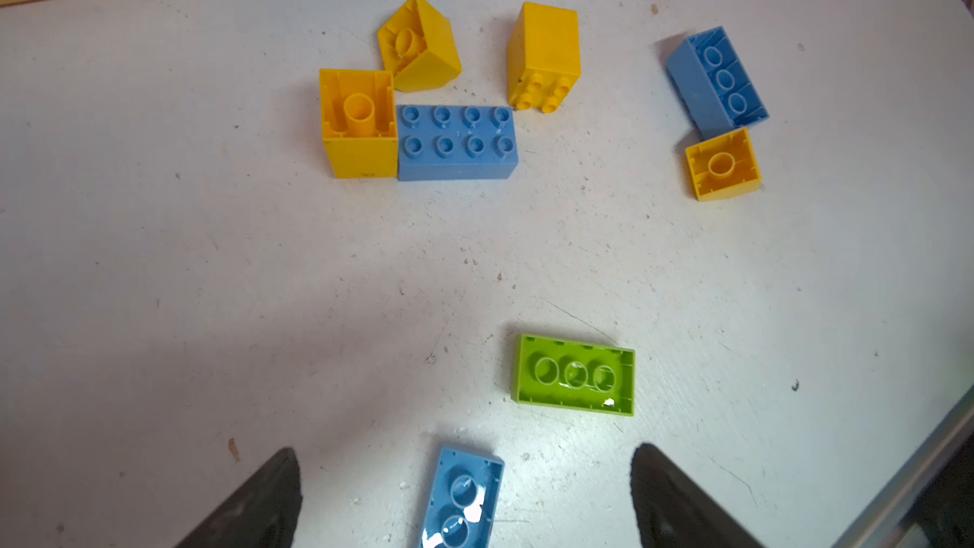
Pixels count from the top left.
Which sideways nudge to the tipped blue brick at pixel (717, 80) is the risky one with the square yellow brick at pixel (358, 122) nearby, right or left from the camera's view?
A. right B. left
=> B
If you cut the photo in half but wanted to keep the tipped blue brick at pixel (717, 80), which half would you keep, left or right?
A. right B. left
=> A
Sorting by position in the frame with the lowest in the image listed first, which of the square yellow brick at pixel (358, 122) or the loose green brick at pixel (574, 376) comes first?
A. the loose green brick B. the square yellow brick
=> A
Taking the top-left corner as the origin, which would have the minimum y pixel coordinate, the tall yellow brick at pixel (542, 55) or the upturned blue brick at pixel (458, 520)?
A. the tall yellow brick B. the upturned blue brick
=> A
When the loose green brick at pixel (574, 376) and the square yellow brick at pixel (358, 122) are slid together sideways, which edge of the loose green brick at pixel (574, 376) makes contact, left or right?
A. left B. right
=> A
